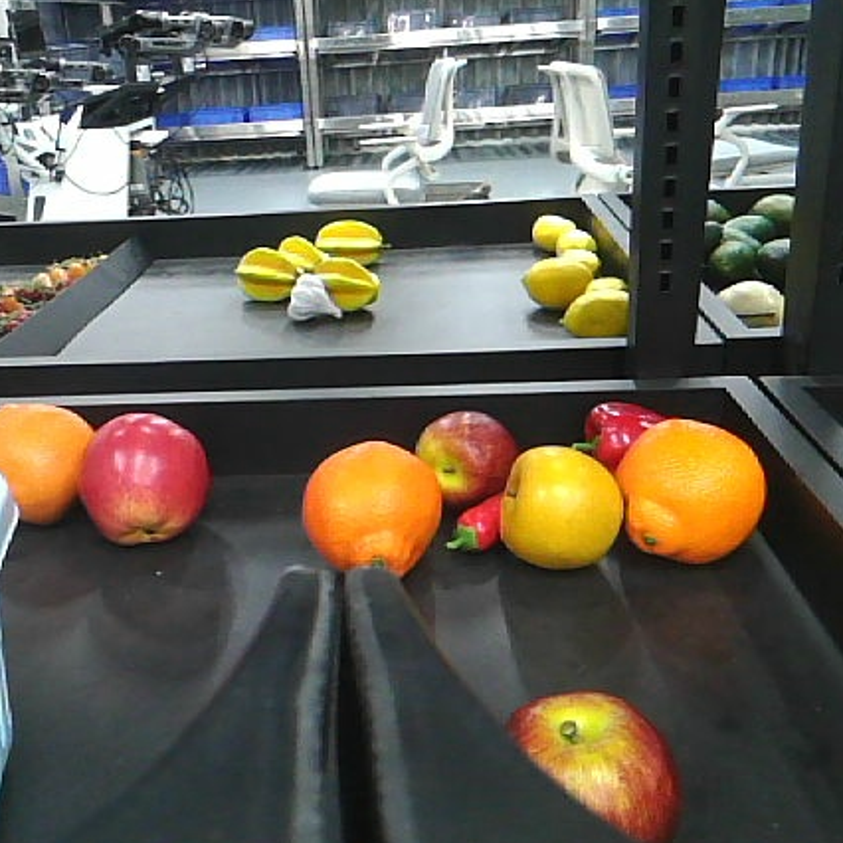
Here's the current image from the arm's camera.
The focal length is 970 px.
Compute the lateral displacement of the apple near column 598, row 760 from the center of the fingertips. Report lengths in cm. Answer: Probably 10.4 cm right.
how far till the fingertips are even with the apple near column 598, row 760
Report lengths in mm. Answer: Still 218 mm.
